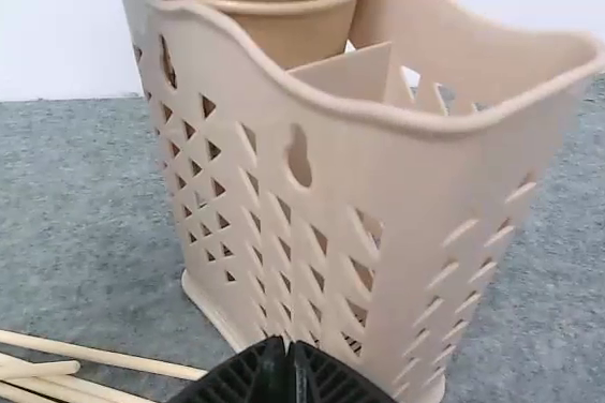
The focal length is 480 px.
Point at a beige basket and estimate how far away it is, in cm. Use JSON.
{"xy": [348, 222], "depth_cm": 11.9}
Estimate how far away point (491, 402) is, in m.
0.222
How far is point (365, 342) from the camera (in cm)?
14.3
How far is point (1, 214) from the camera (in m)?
0.291
